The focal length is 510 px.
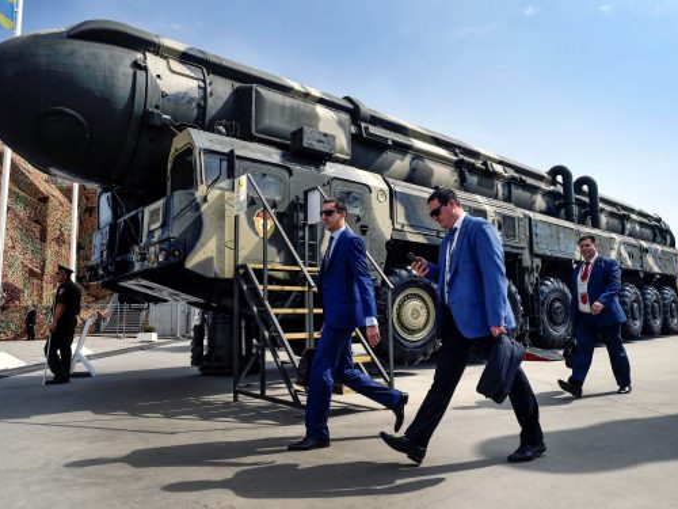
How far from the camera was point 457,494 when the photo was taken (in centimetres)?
241

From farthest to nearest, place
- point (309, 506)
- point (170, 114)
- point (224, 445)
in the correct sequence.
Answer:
point (170, 114), point (224, 445), point (309, 506)

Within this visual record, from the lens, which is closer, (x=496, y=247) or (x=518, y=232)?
(x=496, y=247)

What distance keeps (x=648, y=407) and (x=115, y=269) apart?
5.83m

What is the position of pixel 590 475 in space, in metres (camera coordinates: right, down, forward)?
(1.30, 1.14, 2.59)

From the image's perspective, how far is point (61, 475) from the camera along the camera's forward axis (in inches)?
115

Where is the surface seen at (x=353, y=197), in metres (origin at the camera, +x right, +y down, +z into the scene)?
(0.20, -0.78, 6.98)

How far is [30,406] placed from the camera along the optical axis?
5.40 m

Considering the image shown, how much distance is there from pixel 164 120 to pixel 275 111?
4.67ft

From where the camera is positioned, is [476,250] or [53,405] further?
[53,405]

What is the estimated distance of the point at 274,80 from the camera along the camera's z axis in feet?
23.7

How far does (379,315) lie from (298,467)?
12.7ft

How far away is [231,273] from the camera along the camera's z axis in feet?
18.1

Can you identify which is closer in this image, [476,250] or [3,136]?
[476,250]

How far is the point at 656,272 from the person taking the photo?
14.4 metres

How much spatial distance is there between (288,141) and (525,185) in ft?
21.6

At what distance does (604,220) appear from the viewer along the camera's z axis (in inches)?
547

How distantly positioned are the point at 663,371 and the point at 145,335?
1680 cm

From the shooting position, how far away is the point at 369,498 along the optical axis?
2.40m

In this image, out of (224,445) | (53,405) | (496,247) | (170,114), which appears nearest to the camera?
(496,247)

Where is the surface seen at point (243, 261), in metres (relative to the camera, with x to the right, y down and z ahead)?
(-1.05, 0.07, 5.67)

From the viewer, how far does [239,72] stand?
7037 millimetres

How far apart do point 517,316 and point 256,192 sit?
5.37m
